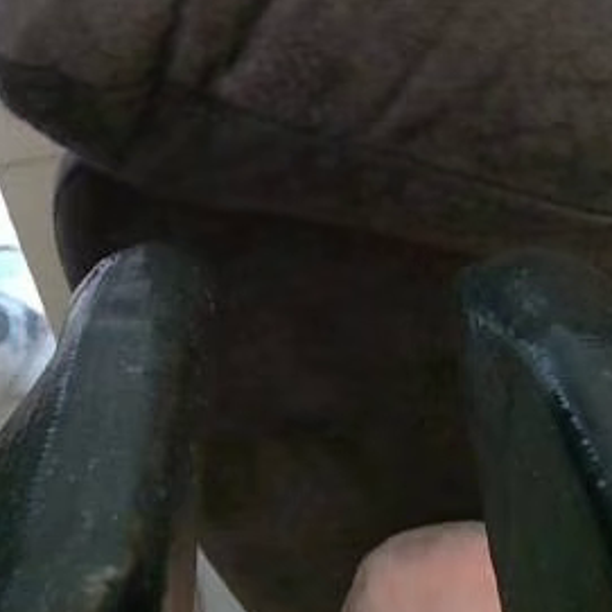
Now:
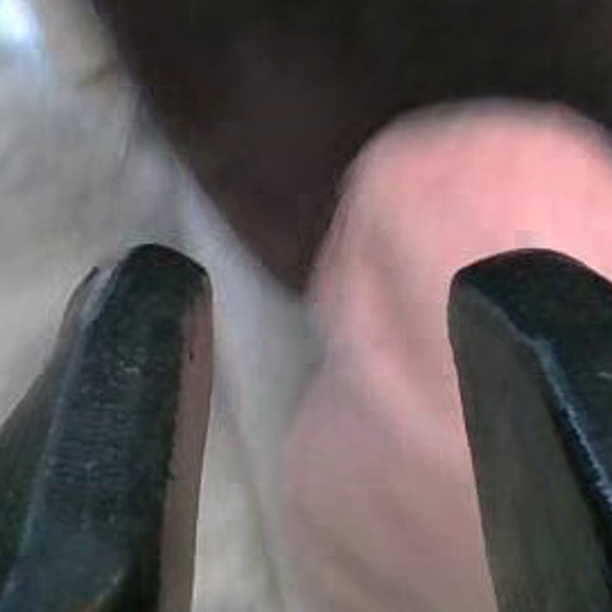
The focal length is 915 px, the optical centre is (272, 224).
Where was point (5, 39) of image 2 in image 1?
hidden
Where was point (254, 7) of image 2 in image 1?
[274, 432]
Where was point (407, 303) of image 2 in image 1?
out of view
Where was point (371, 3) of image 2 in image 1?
[370, 433]
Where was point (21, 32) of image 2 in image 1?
hidden
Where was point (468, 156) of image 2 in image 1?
[455, 567]
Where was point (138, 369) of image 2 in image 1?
on the gripper
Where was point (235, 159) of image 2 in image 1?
[254, 545]
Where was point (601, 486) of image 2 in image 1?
on the gripper
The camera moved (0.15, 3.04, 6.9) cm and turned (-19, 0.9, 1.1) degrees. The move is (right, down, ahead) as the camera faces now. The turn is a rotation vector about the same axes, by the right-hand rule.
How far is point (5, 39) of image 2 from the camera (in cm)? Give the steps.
In image 1: hidden, so can't triangulate
Estimated depth ≈ 78.2 cm
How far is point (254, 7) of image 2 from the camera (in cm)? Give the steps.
In image 1: (274, 432)
Lens distortion: small
Corrected for the turn = (274, 432) rotated by (19, -0.9, -1.1) degrees = (261, 125)
Disparity in y = 125 − 7 = 118 px
Pixels from centre = 125 − 224 = -99 px
Depth = (focal length × move down − pixels from centre × move ahead) / disparity = (915 × 3.04 − (-99) × 6.9) / 118 = (2781.6 − (-683.1)) / 118 = 3464.7 / 118 = 29.4 cm
